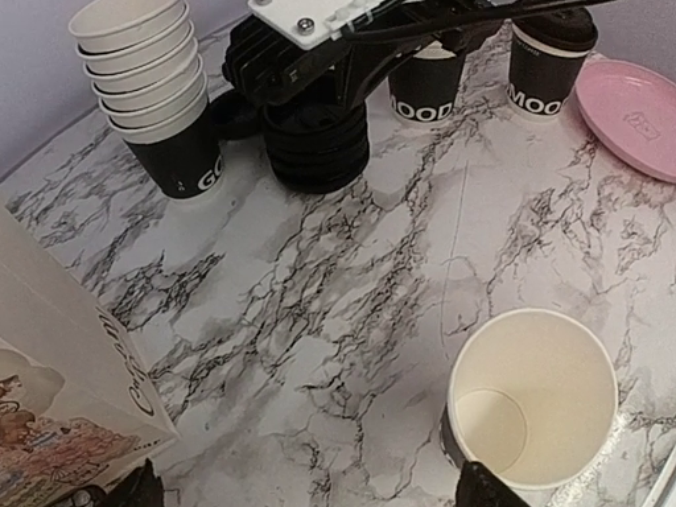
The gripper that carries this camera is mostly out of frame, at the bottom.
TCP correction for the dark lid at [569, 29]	Right: 0.24 meters / up: 0.14 meters.
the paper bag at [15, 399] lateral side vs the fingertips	Left.
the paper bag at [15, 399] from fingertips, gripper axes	Left: 0.13 meters / down: 0.04 meters / forward: 0.06 meters.
